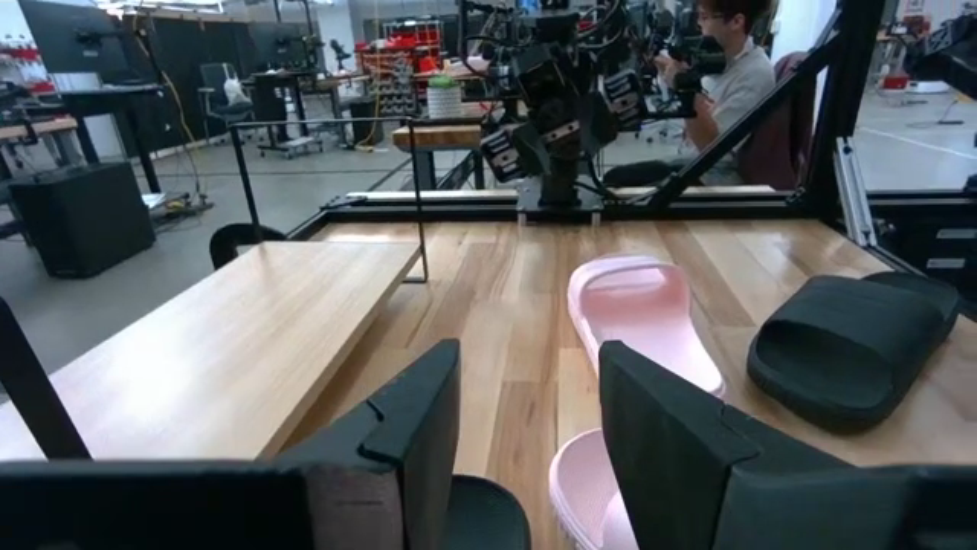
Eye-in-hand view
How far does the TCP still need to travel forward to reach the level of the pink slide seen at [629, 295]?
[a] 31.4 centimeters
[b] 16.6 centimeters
a
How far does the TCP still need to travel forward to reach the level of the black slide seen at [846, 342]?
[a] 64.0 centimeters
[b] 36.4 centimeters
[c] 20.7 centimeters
c
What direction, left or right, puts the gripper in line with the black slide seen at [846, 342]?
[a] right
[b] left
a
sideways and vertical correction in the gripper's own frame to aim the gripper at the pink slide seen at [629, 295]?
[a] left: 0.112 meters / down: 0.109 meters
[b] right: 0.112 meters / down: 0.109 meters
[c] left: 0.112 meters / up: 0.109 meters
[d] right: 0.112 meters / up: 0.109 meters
b
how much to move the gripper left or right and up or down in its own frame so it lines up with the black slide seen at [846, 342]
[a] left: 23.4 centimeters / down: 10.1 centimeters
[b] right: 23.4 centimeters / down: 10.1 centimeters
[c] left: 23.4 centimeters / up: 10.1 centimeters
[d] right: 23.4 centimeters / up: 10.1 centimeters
b
